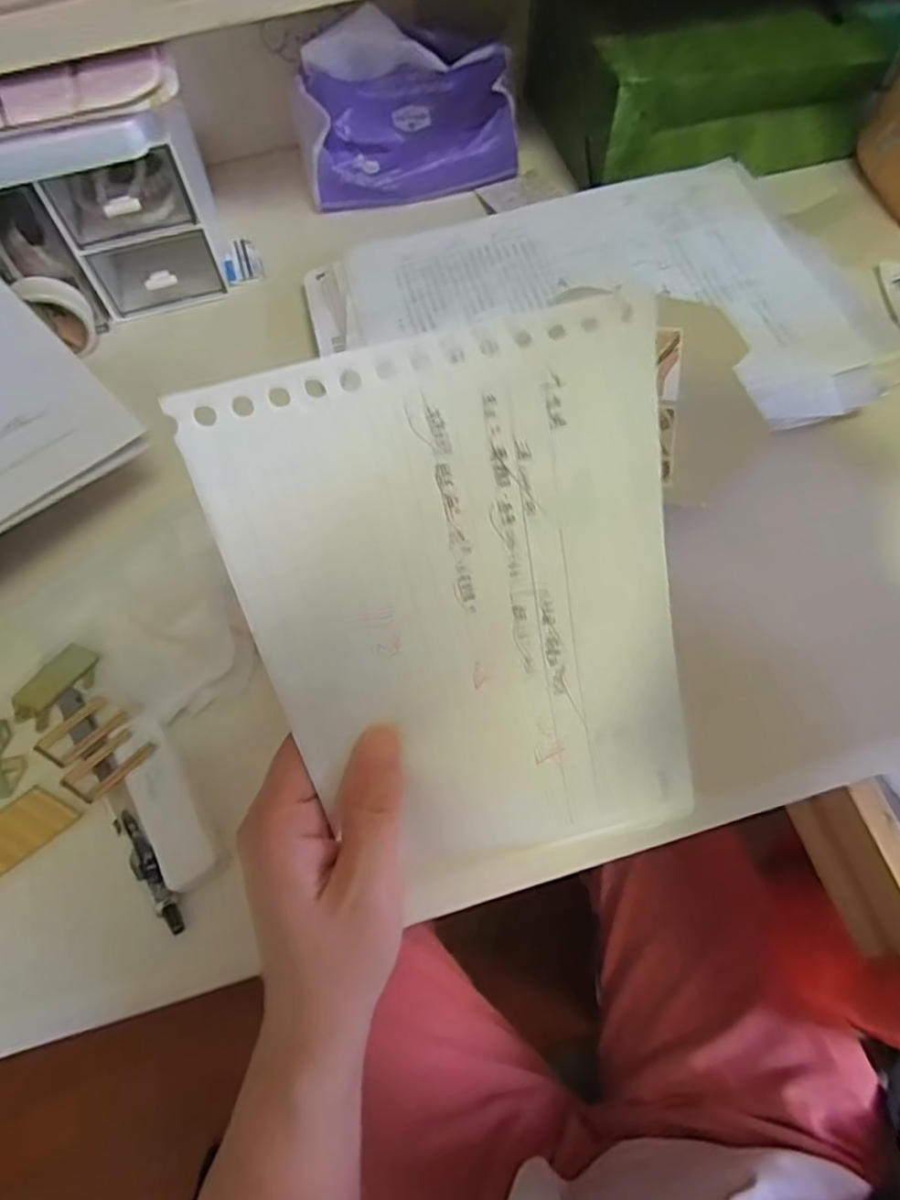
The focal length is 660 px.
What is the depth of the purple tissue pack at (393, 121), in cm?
46.5
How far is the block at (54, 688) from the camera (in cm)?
31.3
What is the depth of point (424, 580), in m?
0.202
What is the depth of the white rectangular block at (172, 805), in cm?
28.1
